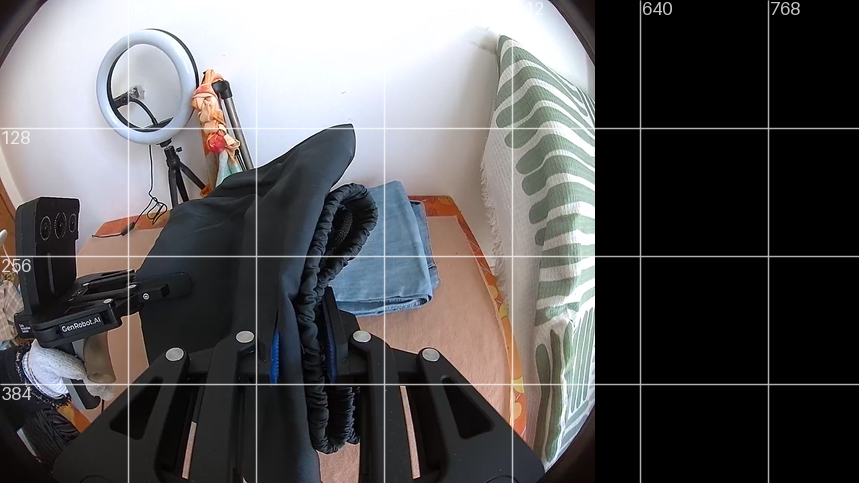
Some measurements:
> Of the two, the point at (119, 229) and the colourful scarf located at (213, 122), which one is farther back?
The point at (119, 229).
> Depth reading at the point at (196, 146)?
450mm.
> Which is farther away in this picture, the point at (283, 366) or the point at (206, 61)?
The point at (206, 61).
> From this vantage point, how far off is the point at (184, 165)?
457mm.
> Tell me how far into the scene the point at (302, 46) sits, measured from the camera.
302mm.
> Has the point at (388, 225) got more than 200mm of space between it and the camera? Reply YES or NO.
YES.
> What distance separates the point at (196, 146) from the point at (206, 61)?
196mm.
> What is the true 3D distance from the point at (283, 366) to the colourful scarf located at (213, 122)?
364mm.
